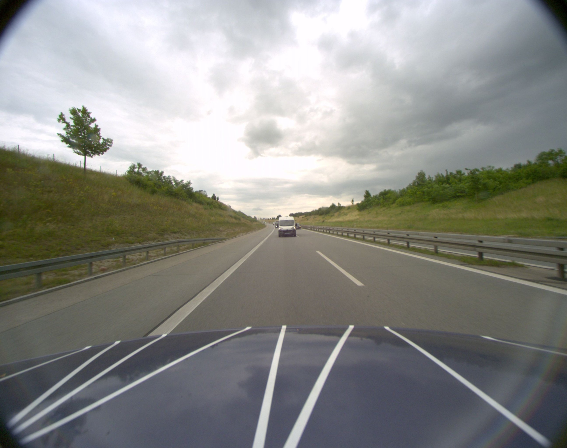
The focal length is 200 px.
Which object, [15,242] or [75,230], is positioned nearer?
[15,242]

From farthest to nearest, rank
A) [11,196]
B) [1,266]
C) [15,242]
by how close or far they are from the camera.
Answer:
[11,196]
[15,242]
[1,266]

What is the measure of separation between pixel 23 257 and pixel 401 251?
15806mm

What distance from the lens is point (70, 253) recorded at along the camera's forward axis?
8.61 meters

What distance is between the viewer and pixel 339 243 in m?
14.8

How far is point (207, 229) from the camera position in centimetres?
2486

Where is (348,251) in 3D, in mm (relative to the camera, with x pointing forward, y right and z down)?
(10949, 3503, 1377)

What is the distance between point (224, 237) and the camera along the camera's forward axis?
23519 millimetres

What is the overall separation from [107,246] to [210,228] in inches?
609

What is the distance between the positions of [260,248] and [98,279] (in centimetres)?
858

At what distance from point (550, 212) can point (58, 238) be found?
124 feet

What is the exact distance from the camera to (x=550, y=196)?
22.5 metres

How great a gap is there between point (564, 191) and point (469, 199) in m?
10.9

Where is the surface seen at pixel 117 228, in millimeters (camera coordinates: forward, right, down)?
(12571, -10526, 175)

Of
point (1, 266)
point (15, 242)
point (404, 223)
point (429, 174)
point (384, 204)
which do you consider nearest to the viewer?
point (1, 266)

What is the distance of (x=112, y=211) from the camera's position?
14.6 meters

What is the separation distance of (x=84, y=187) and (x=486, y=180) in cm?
5351

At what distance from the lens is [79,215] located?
38.2ft

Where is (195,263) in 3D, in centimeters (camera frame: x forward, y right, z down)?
(914, -412, 170)

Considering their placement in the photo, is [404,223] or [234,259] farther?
[404,223]

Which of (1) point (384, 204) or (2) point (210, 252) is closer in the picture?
(2) point (210, 252)

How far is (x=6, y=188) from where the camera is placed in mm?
10079

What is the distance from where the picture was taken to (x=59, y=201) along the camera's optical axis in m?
11.5
